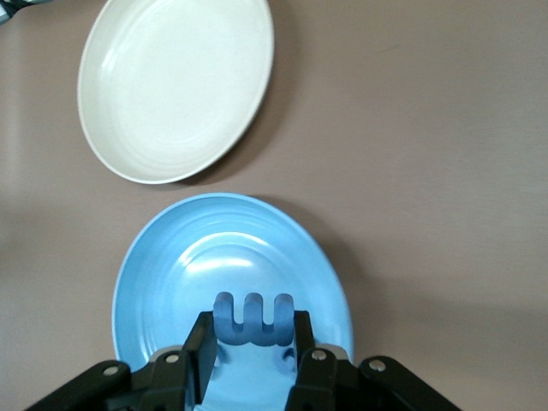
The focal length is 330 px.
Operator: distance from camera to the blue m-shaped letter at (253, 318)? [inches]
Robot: 5.7 inches.
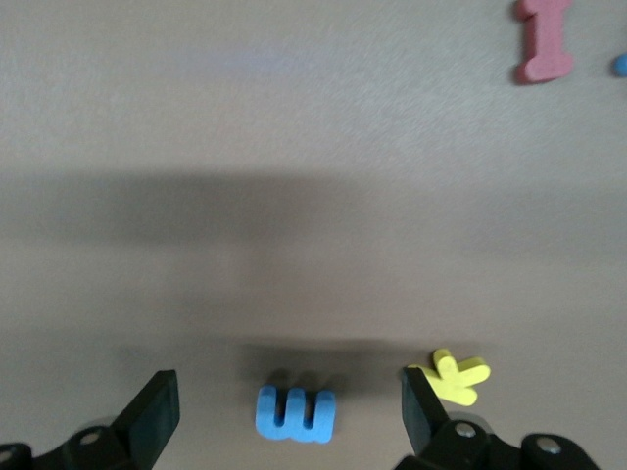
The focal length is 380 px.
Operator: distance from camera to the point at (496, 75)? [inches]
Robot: 5.9 inches.
